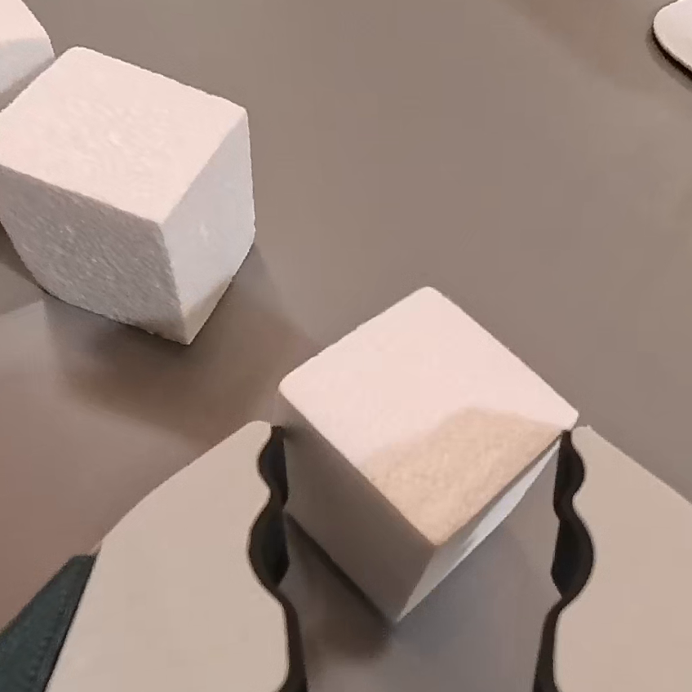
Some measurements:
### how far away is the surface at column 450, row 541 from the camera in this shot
125 millimeters

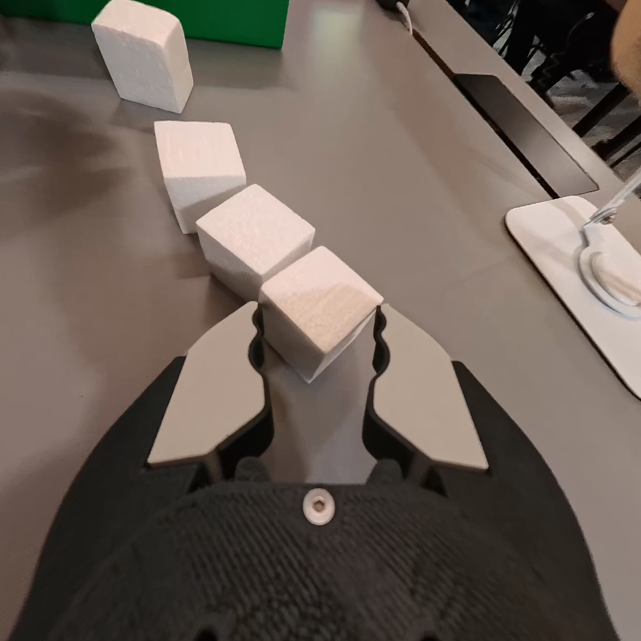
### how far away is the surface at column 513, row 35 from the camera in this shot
1573 millimeters

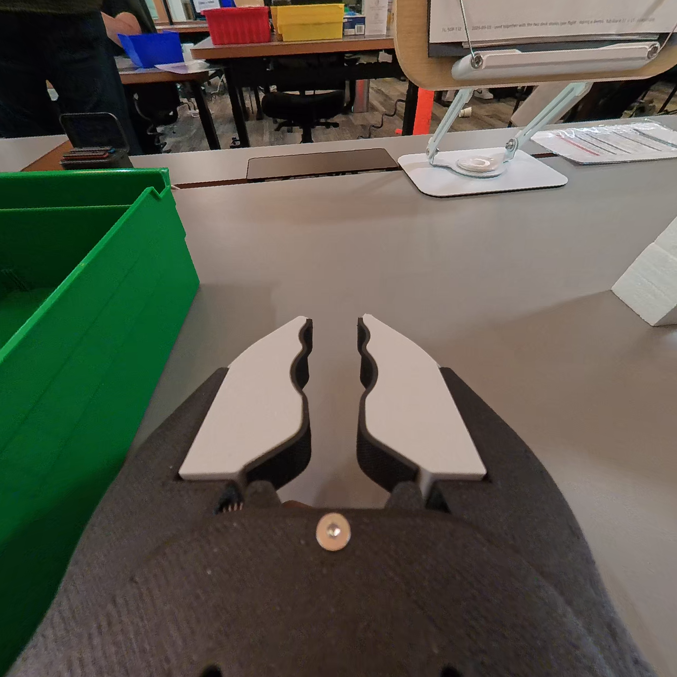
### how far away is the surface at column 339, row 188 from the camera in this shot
432 millimeters

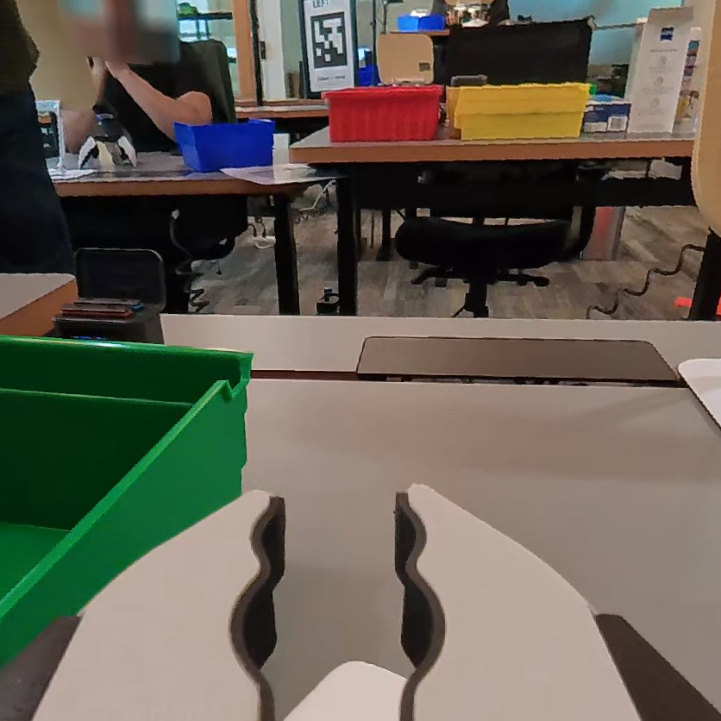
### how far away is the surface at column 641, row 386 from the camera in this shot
550 millimeters

